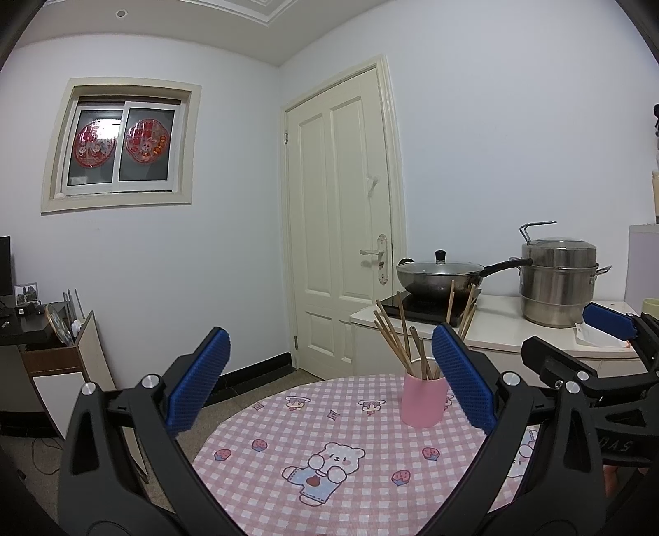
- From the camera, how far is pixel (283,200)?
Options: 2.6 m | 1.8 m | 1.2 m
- 1.8 m
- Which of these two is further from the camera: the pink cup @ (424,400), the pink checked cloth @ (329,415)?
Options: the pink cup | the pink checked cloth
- the pink checked cloth
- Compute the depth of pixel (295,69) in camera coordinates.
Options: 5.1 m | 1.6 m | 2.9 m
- 1.6 m
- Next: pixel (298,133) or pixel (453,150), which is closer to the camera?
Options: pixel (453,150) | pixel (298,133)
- pixel (453,150)
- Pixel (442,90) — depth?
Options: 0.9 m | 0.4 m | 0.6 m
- 0.9 m
